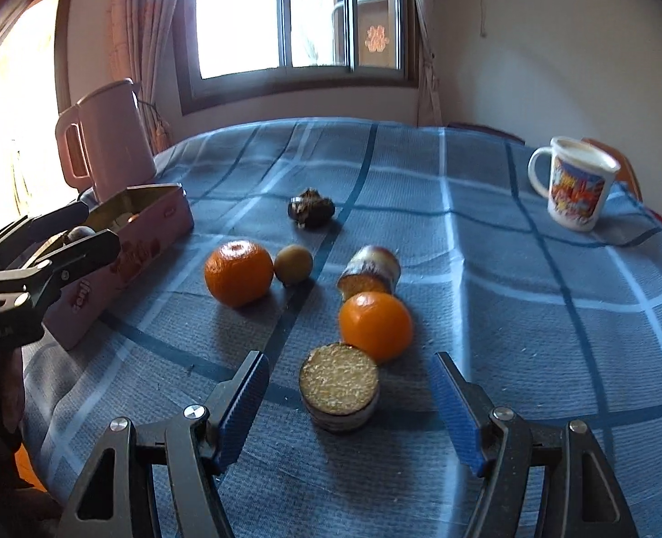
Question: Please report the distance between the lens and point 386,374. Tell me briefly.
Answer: The camera is separated from point 386,374 by 13.5cm.

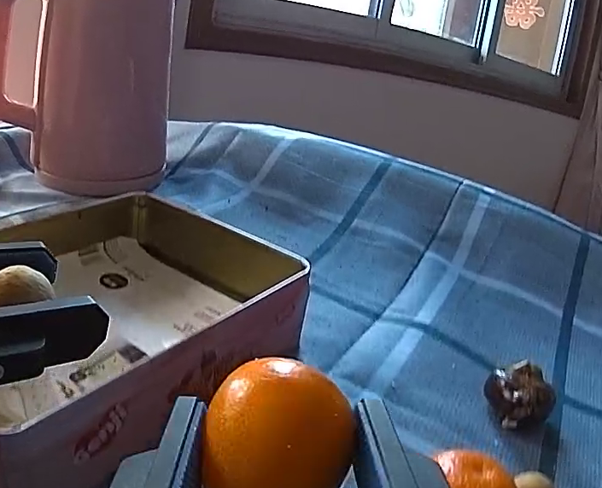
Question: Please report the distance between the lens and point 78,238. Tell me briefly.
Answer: The camera is separated from point 78,238 by 32.6cm.

